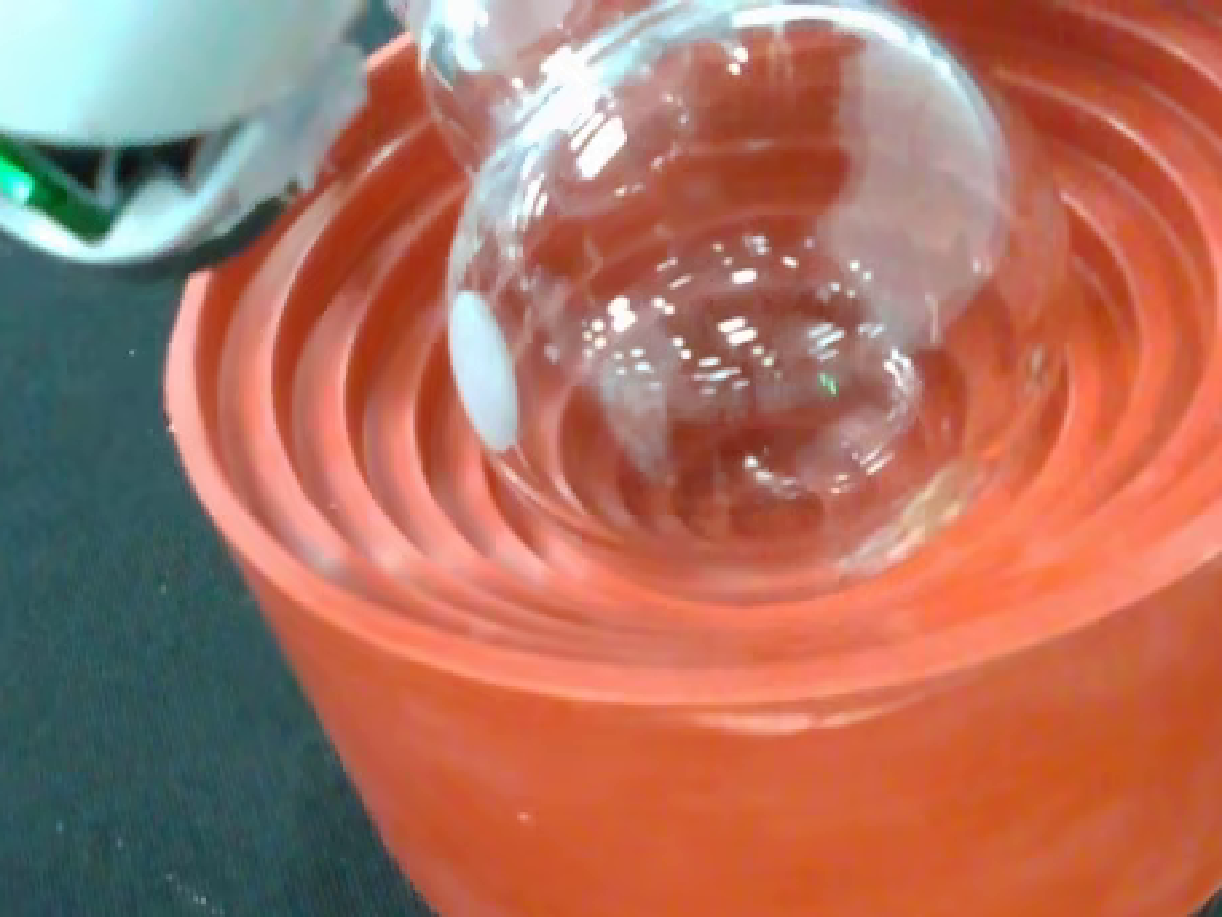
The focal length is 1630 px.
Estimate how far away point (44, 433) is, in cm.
21.6
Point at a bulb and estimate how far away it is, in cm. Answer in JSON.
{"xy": [765, 242], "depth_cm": 12.8}
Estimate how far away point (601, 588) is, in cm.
12.9
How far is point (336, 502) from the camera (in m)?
0.132
